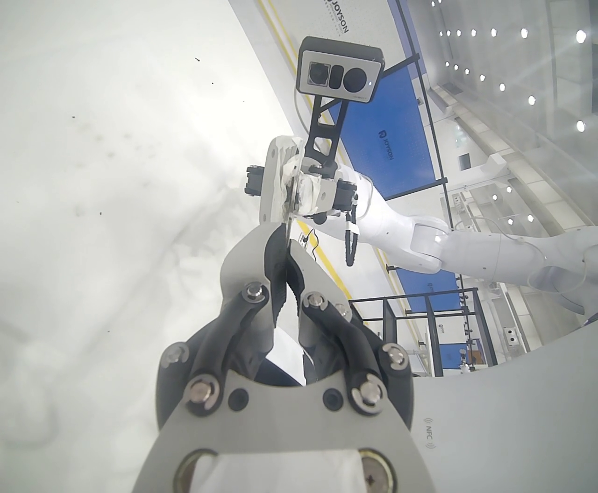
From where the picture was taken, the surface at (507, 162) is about 176.0 in away.
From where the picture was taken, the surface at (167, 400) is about 2.4 in away.
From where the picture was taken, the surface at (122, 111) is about 8.7 in away.
